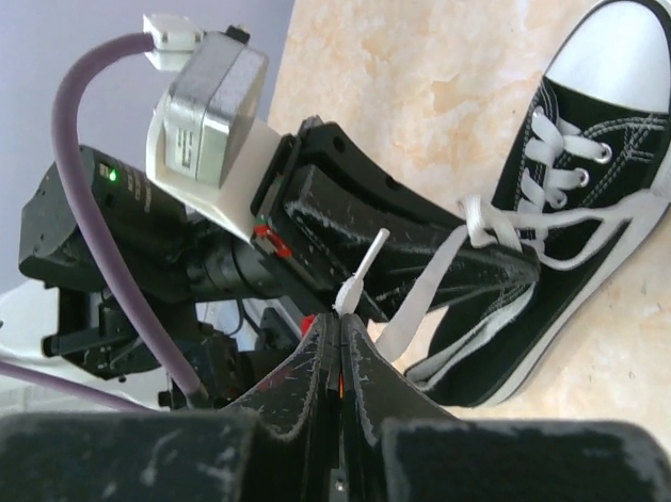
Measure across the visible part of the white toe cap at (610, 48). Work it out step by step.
Actual size ≈ 5.1 cm
Edge pixels: (572, 36), (670, 68)
Size in the image = √((670 − 572)² + (68 − 36)²) = 103 px
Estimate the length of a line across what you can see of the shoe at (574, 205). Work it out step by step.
Actual size ≈ 8.5 cm
Edge pixels: (506, 162), (638, 245)
Size in the image = √((638 − 506)² + (245 − 162)²) = 156 px
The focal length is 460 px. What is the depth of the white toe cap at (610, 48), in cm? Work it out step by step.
Depth = focal length × actual size ÷ size in the image = 460 × 5.1 ÷ 103 = 22.8 cm
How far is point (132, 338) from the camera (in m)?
0.274
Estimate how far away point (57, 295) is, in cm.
28.3
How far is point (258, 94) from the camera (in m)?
0.172
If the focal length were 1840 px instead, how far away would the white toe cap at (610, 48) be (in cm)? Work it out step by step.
Depth = focal length × actual size ÷ size in the image = 1840 × 5.1 ÷ 103 = 91.1 cm
